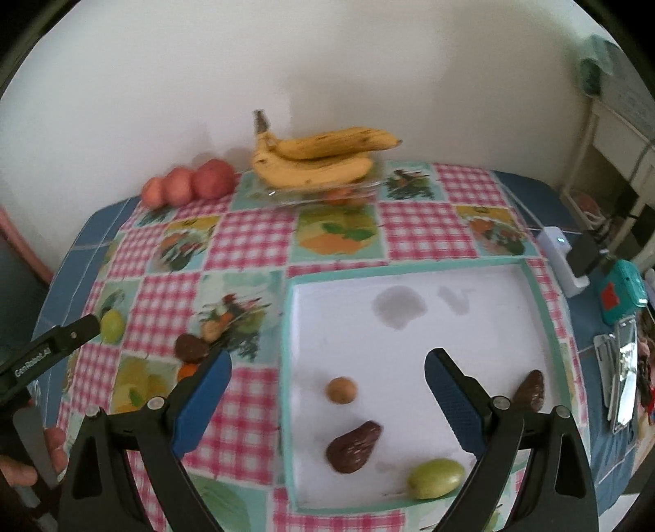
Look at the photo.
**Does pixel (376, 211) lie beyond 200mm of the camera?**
Yes

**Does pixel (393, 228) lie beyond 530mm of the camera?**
No

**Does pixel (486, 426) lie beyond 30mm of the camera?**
Yes

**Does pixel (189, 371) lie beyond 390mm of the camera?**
No

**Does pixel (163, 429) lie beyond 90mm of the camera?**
No

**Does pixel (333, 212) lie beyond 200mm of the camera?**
Yes

